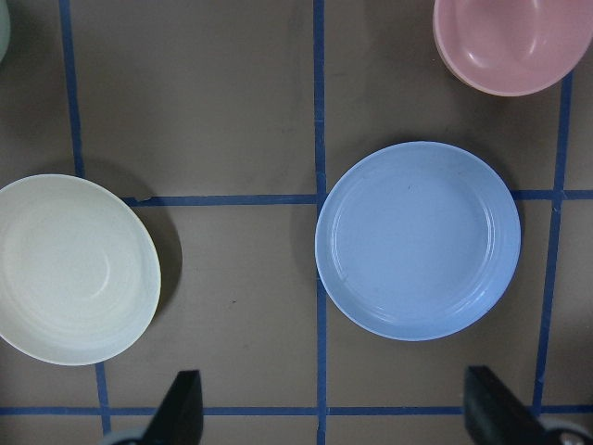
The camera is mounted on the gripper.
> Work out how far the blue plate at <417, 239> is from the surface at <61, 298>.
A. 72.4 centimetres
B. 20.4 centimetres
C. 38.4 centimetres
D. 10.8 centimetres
C.
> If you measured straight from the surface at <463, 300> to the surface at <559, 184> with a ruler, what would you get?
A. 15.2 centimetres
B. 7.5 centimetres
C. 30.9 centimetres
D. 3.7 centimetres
A.
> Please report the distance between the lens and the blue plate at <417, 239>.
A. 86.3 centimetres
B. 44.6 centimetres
B.
